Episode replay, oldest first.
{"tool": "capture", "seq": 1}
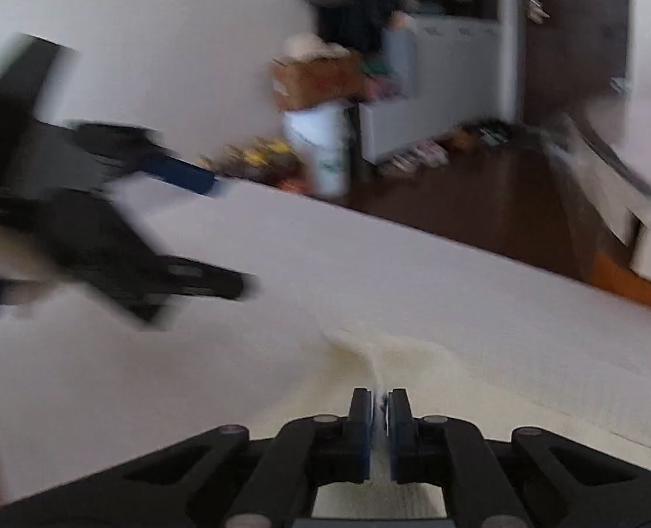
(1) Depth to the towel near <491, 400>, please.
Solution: about 20 cm
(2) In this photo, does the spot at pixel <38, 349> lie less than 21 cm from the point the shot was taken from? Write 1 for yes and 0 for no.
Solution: 0
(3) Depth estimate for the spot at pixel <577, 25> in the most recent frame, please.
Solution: about 245 cm
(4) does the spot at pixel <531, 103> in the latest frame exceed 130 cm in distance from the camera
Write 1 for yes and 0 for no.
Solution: 1
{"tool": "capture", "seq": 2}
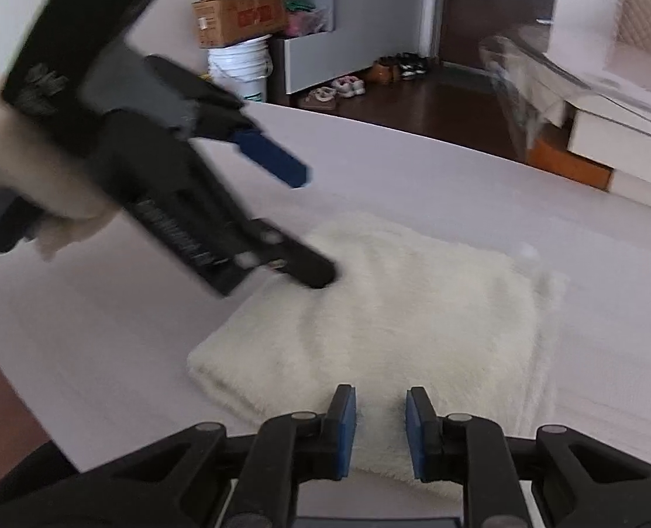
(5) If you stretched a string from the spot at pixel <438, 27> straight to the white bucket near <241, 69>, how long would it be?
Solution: about 193 cm
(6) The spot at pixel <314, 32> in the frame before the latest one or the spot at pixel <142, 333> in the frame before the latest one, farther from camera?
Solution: the spot at pixel <314, 32> in the frame before the latest one
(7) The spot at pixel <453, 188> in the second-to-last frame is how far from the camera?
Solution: about 220 cm
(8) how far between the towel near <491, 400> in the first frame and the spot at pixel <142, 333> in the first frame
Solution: about 25 cm
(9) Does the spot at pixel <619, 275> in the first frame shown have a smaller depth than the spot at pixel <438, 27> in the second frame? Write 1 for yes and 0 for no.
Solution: 1
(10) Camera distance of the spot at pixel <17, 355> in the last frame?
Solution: about 20 cm
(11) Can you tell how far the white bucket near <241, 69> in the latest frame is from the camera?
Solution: about 194 cm
